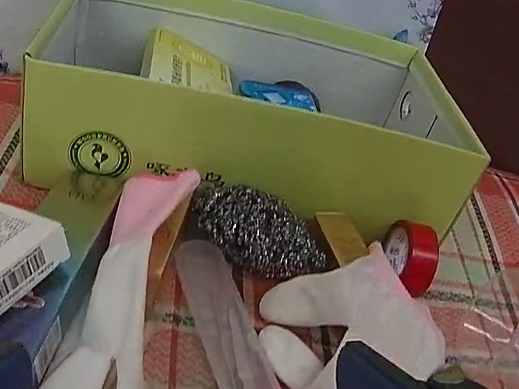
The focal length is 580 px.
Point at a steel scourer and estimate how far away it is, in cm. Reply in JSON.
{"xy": [256, 228], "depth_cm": 31.1}
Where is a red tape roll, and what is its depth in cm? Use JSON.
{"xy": [413, 248], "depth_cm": 31.9}
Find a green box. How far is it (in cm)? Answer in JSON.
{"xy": [252, 140], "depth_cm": 31.7}
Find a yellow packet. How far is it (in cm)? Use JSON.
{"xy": [187, 59], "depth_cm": 41.6}
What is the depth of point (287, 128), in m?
0.311
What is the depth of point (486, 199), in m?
0.448
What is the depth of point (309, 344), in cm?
30.0
